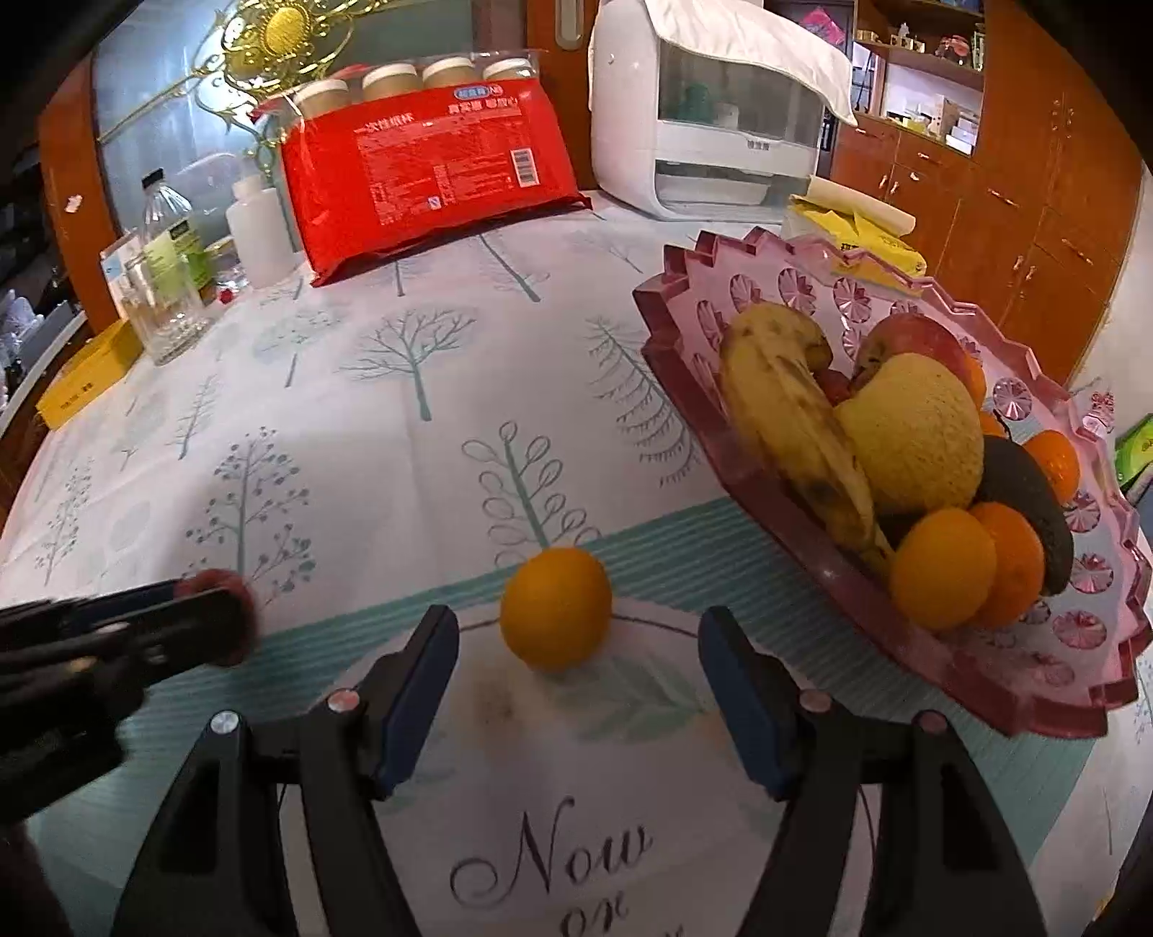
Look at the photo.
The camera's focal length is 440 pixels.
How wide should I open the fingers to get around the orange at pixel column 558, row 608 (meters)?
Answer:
0.031 meters
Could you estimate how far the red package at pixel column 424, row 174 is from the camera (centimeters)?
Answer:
29.3 centimeters
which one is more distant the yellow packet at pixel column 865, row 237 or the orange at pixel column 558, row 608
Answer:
the yellow packet
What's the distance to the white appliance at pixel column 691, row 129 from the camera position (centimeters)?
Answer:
29.9 centimeters
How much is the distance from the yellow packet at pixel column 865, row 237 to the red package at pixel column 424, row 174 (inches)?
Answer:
16.0 inches
